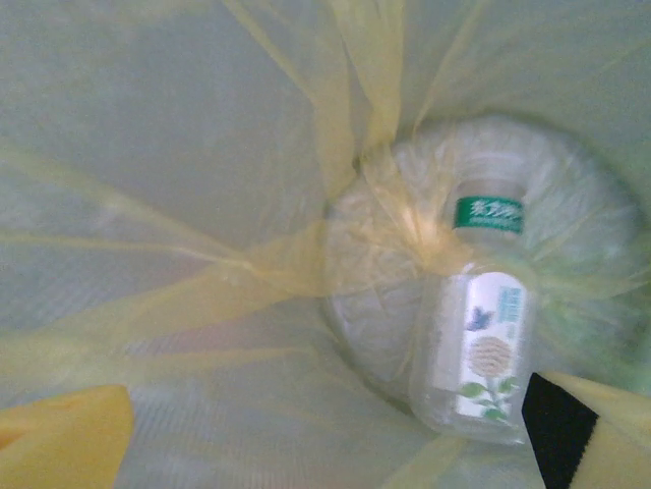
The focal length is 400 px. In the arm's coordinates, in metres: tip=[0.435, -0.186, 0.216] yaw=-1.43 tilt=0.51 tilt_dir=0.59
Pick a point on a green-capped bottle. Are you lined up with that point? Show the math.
Green-capped bottle: pixel (478, 347)
Where the gripper would land: (395, 294)
Error right in the image ≈ 0.049 m
Error up in the image ≈ -0.022 m
Image right, in the arm's axes = (cos(yaw), sin(yaw)) = (cos(-1.43), sin(-1.43)) = (0.140, -0.990)
Image up, in the arm's axes = (-sin(yaw), cos(yaw)) = (0.990, 0.140)
Move = error right * image right + error up * image up = 0.049 * (0.140, -0.990) + (-0.022) * (0.990, 0.140) = (-0.015, -0.052) m
Goal = tip + move = (0.435, -0.186) + (-0.015, -0.052) = (0.420, -0.238) m
Length of the move = sqrt((-0.015)^2 + (-0.052)^2) = 0.054 m
Lined up (within 0.02 m)? 0.054 >= 0.02, so no
